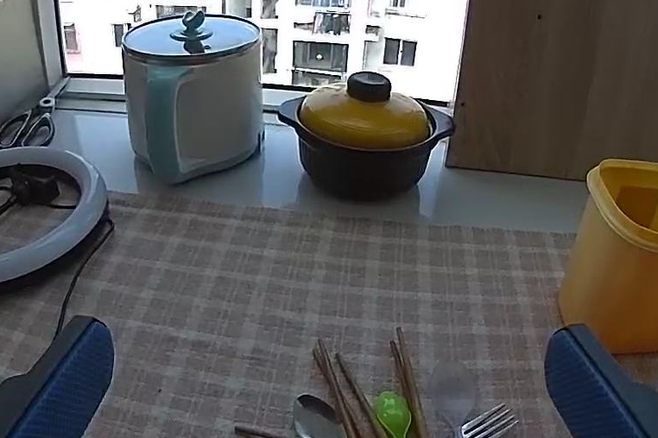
Q1. At which pixel can you see a metal spoon, and how far away, in centimeters?
A1. (321, 421), 35.1 cm

Q2. Locate the checked cloth and estimate the distance from the camera (centimeters).
A2. (193, 286), 46.3 cm

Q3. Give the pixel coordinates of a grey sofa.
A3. Not in this picture.

Q4. Where in the image do you see a fork, and how far from the camera (in centimeters)?
A4. (487, 423), 35.0 cm

